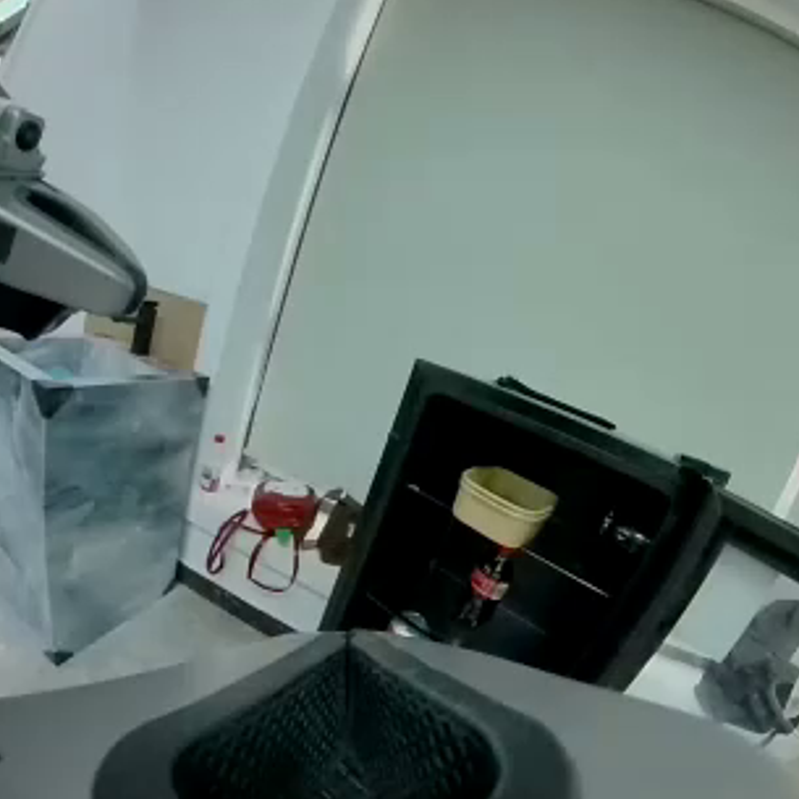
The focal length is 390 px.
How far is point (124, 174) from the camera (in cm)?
116.3
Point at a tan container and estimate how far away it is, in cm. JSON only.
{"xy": [499, 501], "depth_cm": 47.1}
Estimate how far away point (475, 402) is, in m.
0.483
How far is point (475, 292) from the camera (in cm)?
110.6
